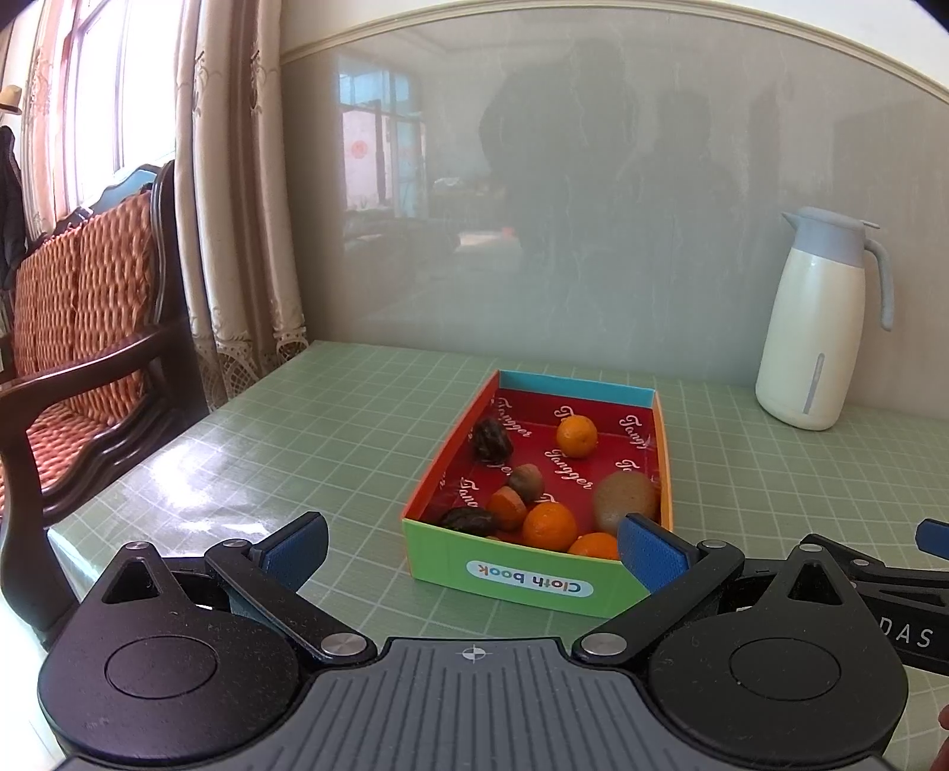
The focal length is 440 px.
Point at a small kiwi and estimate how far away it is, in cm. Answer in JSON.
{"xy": [527, 482], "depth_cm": 33.1}
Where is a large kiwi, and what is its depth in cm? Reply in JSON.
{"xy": [625, 502], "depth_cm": 28.6}
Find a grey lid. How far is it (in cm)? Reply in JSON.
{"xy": [828, 239], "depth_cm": 33.7}
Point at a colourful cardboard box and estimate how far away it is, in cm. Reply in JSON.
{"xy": [522, 579], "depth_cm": 24.4}
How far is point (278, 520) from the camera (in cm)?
32.5
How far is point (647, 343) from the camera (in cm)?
57.4
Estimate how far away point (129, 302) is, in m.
0.658
